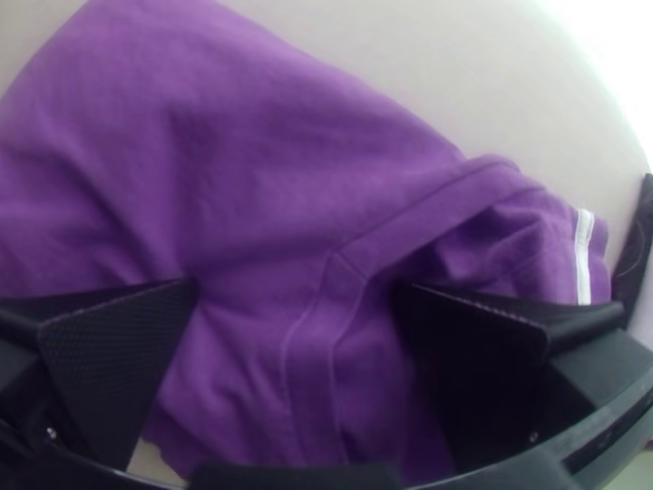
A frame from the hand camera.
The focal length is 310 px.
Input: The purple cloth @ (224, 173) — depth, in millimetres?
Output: Roughly 87 mm.
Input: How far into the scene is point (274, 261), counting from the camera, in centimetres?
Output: Roughly 9.3 cm.
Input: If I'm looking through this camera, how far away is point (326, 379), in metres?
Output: Roughly 0.088 m.
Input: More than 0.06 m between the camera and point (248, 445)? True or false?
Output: True.
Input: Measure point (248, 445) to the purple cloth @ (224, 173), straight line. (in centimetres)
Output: Roughly 8.8 cm.
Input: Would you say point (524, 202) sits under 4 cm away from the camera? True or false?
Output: False.
